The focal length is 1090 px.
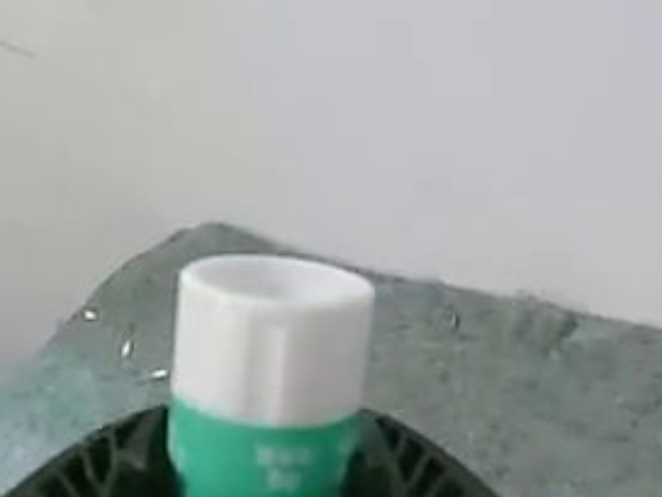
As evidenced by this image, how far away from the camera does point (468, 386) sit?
0.56 meters

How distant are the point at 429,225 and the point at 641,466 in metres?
0.18

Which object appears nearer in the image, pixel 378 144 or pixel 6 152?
pixel 378 144

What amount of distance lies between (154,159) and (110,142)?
42 mm

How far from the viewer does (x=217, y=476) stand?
0.12 meters

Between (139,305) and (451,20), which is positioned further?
(139,305)

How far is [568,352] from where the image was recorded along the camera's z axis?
55.1cm

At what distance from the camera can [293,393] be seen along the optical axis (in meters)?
0.11

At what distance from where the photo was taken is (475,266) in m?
0.61

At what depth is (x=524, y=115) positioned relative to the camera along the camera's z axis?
51.9 cm

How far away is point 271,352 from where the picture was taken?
4.42 inches

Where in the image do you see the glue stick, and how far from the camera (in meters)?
(268, 364), 0.112 meters

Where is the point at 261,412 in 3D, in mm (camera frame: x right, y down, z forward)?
(-7, 17, 114)

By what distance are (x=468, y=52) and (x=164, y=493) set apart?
0.42 metres

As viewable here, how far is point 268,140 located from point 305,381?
54.0cm

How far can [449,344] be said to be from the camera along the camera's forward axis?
1.924ft

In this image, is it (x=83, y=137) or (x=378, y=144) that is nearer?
(x=378, y=144)

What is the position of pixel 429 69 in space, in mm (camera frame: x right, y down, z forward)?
(48, -88, 537)
